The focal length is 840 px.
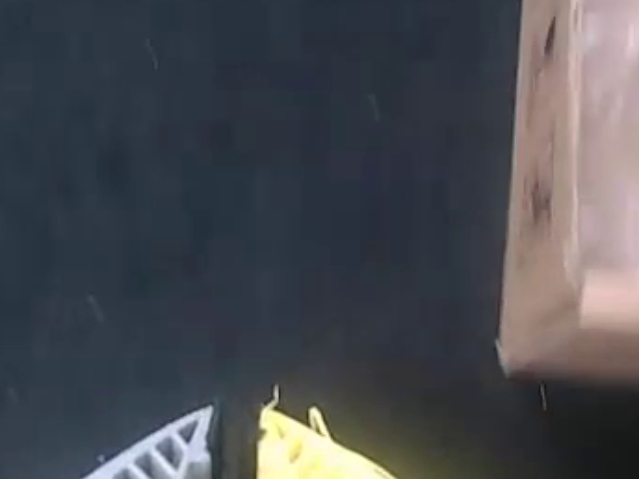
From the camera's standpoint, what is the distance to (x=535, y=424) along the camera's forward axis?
17.4 centimetres

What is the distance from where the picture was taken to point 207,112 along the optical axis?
19.7 cm

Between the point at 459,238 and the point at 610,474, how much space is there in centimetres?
5.8

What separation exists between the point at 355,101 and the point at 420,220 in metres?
0.032

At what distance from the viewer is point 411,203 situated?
0.189 metres

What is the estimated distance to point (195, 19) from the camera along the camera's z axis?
0.205m

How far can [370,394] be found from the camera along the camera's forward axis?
0.577 feet

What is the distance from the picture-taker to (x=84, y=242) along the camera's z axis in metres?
0.186

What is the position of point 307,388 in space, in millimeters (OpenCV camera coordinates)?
(-3, 32, 176)

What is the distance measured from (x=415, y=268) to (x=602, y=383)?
4.6 cm

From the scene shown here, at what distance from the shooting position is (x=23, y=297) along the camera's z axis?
182mm

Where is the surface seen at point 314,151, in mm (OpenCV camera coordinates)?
(-1, -20, 193)

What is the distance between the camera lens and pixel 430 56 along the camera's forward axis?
0.661 feet

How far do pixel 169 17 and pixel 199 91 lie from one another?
2.1 cm

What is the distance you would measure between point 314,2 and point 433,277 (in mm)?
73

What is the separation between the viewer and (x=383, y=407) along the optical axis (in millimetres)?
175

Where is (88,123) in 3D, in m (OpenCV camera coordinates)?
(-0.053, -0.027, 0.195)

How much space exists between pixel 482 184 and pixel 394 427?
58mm
